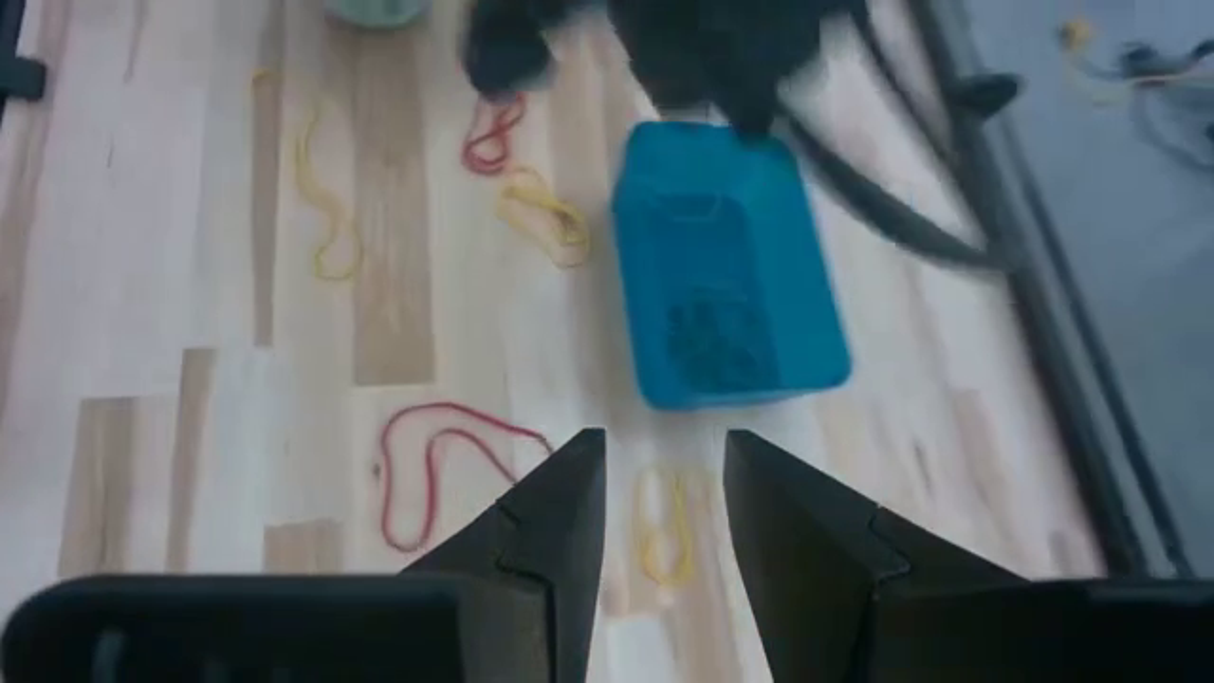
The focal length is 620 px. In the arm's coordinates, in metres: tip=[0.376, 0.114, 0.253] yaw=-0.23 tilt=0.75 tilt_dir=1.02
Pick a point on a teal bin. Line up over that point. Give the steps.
Teal bin: pixel (735, 329)
Where the gripper would land: (496, 532)
Error right in the picture ≈ 0.161 m
Error up in the picture ≈ 0.142 m
Picture right, in the arm's axes = (cos(yaw), sin(yaw)) = (cos(-0.23), sin(-0.23)) = (0.974, -0.228)
Picture up, in the arm's axes = (-sin(yaw), cos(yaw)) = (0.228, 0.974)
Move = error right * picture right + error up * picture up = 0.161 * (0.974, -0.228) + 0.142 * (0.228, 0.974) = (0.189, 0.102) m
New position = tip + move = (0.376, 0.114) + (0.189, 0.102) = (0.565, 0.216) m
Distance to move = sqrt(0.189^2 + 0.102^2) = 0.215 m
Lined up before moving (within 0.02 m)? 0.215 >= 0.02, so no
